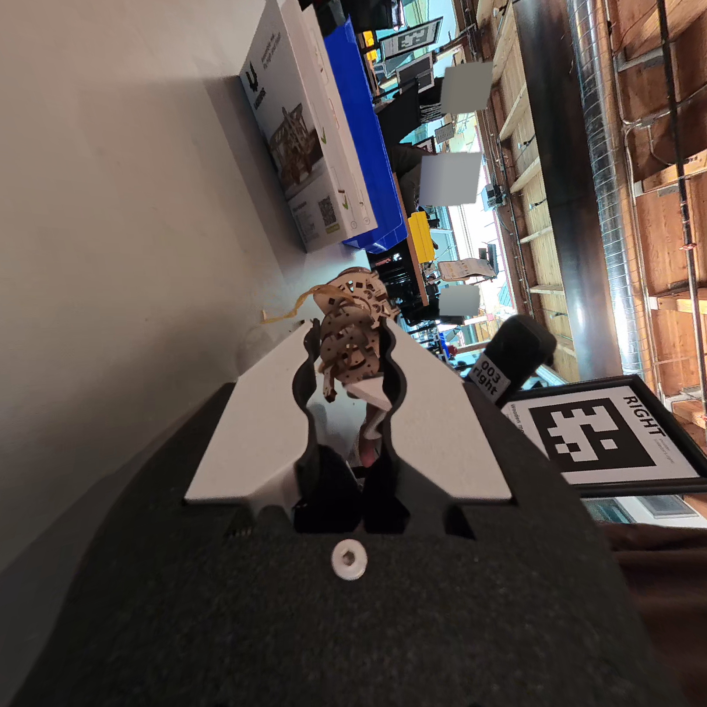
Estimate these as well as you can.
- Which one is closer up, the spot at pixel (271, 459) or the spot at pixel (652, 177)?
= spot at pixel (271, 459)
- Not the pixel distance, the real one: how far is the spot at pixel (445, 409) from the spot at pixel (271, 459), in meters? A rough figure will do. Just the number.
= 0.05
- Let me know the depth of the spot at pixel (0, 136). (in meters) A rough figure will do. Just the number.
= 0.09
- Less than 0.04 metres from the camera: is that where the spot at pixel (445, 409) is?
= no
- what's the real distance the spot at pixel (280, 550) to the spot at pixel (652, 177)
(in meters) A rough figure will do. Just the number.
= 4.51
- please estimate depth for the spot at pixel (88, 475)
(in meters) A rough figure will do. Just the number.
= 0.09
